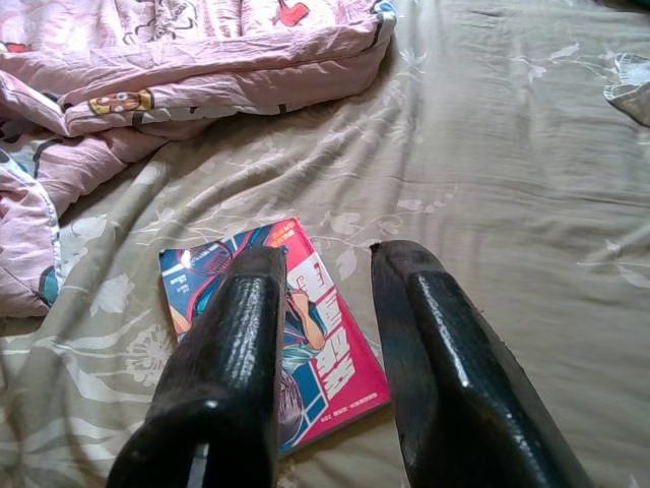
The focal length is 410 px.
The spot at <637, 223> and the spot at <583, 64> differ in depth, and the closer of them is the spot at <637, 223>.
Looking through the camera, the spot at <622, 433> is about thirty-one centimetres away.
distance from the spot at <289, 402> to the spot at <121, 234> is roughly twenty-five centimetres
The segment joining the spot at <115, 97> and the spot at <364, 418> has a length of forty-four centimetres.
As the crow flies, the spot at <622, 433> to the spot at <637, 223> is twenty-four centimetres.
